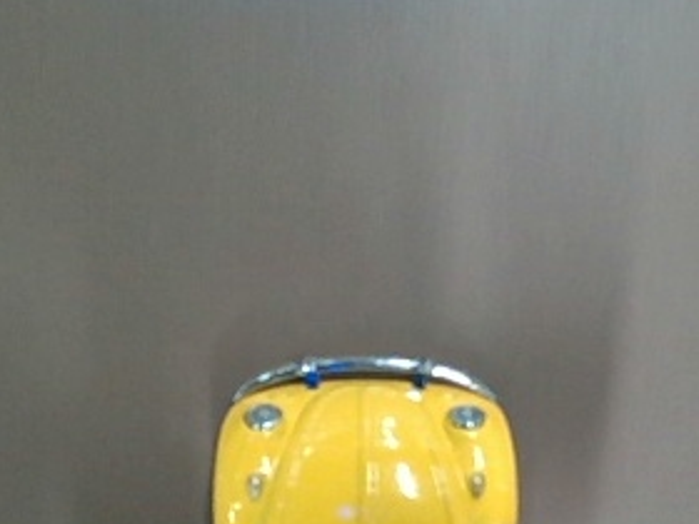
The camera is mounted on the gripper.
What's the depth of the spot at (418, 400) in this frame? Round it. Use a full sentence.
The distance between the lens and the spot at (418, 400) is 6 inches.
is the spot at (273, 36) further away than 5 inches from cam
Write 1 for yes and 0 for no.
1
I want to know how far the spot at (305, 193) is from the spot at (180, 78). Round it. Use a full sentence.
As the crow flies, the spot at (305, 193) to the spot at (180, 78) is 1 inch.
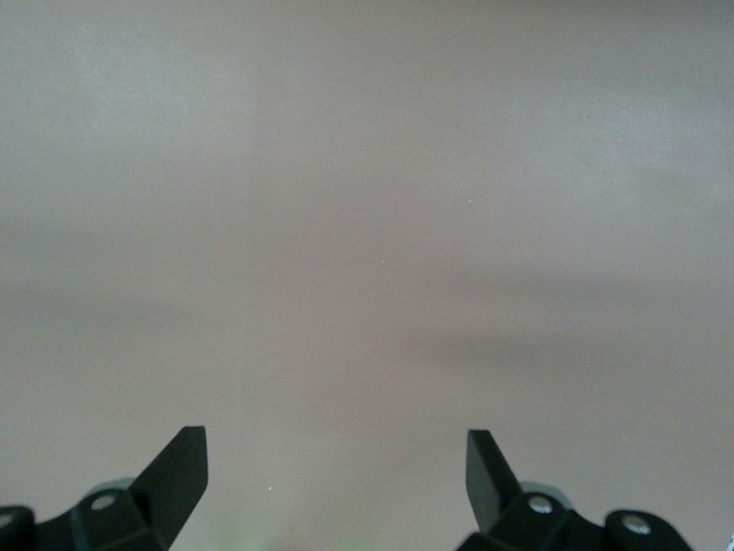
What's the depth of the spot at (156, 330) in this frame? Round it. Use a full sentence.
The distance between the lens and the spot at (156, 330) is 22 inches.
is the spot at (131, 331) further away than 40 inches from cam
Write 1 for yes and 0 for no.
0
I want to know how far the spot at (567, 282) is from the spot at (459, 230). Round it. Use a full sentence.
As the crow flies, the spot at (567, 282) to the spot at (459, 230) is 6 inches.
